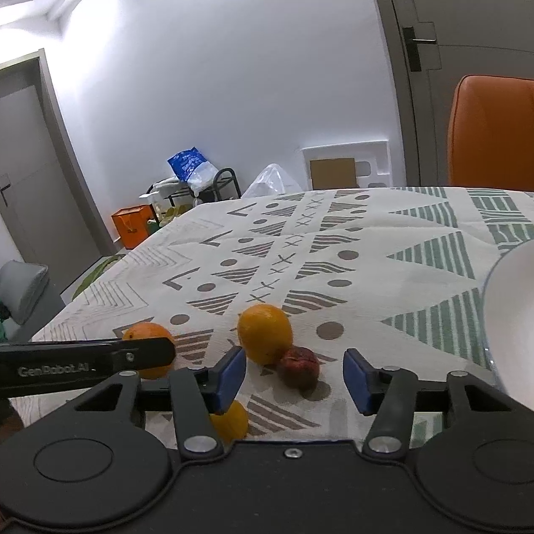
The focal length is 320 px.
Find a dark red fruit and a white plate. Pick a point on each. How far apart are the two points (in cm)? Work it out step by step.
Dark red fruit: at (298, 367), depth ≈ 17.5 cm
White plate: at (516, 320), depth ≈ 15.6 cm
Offset across the image ≈ 13.6 cm
Depth offset = 17.5 - 15.6 = 1.9 cm
Straight-line distance = sqrt(offset across the image^2 + depth offset^2) = sqrt(13.6^2 + 1.9^2) = 13.7 cm
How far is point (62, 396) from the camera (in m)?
0.207
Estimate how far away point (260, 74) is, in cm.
141.7
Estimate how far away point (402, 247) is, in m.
0.273
